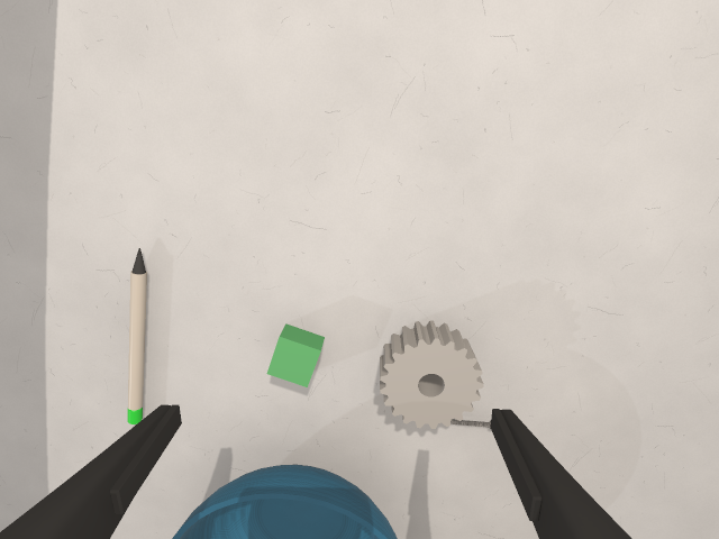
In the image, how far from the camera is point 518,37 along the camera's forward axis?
0.597 ft

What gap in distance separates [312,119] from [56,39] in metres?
0.12

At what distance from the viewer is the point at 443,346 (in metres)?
0.20

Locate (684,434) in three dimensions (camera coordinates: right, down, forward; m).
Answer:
(0.181, 0.092, 0.236)

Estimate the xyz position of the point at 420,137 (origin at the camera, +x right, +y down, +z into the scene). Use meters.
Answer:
(0.028, -0.061, 0.196)

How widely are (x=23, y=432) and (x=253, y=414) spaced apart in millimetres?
142

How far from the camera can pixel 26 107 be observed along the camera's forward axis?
0.653 feet

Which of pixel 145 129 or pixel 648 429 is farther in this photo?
pixel 648 429

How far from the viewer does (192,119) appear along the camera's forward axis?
0.648 ft

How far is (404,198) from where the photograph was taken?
0.20 metres

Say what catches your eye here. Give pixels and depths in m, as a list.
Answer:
- pen (137, 339): 0.225 m
- gear (431, 390): 0.217 m
- block (296, 355): 0.214 m
- bolt (471, 423): 0.236 m

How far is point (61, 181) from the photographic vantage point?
0.21 meters

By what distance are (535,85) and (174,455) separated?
0.28m

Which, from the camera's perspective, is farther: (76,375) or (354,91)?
(76,375)

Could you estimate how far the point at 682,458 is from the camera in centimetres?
24.1

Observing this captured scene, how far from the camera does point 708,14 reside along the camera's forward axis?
0.18m

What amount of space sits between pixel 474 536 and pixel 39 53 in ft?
1.15

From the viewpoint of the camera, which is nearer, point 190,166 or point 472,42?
point 472,42
